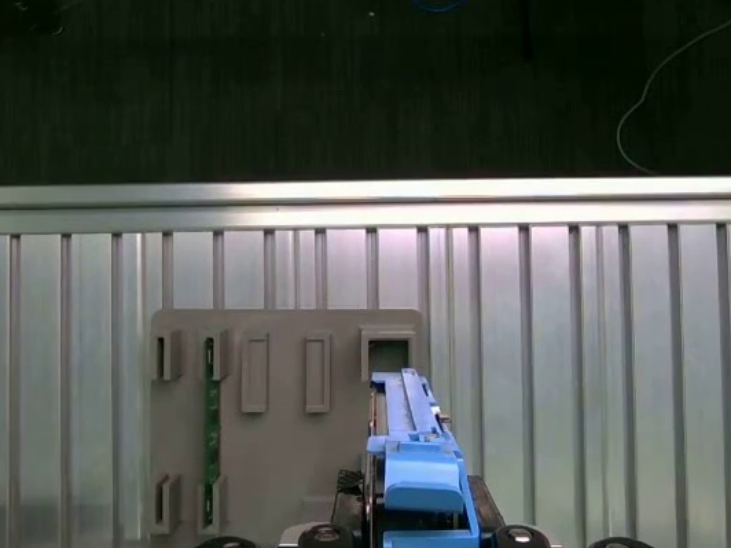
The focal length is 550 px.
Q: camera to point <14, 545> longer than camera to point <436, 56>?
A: Nope
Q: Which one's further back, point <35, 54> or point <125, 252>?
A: Point <35, 54>
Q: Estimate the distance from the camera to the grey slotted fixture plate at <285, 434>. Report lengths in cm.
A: Around 41.1 centimeters
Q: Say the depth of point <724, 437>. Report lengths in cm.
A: Around 42.3 centimeters
